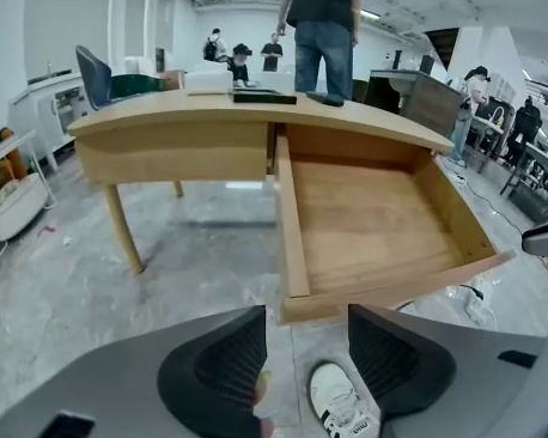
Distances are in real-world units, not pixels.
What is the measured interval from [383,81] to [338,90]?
722mm

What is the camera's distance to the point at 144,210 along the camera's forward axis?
75.0cm

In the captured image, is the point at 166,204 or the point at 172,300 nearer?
the point at 172,300

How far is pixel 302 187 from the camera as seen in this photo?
0.961ft

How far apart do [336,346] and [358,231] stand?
331mm

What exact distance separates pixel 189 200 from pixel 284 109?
69.2 cm

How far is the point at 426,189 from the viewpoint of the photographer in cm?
30.2

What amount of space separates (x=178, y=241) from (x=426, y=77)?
1.62 m

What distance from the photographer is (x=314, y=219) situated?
0.26 meters

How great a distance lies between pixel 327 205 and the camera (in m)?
0.27

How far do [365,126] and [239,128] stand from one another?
0.643 ft

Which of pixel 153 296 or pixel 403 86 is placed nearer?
pixel 153 296

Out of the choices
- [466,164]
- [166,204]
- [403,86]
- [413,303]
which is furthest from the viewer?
[466,164]

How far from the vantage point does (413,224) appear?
25.6 cm

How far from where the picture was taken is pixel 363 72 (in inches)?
143.73

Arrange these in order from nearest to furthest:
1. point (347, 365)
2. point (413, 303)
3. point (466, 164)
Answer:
point (347, 365)
point (413, 303)
point (466, 164)

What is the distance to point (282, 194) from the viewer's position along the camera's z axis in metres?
0.19

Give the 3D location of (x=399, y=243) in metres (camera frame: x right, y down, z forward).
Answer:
(0.190, 0.039, 0.234)

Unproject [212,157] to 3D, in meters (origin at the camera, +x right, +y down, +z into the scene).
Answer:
(-0.108, -0.105, 0.303)

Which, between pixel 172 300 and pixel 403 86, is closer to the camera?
pixel 172 300

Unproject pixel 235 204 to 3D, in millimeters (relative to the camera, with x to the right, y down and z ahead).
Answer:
(-171, -65, 797)

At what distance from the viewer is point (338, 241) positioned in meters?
0.23

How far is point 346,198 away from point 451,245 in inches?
8.69
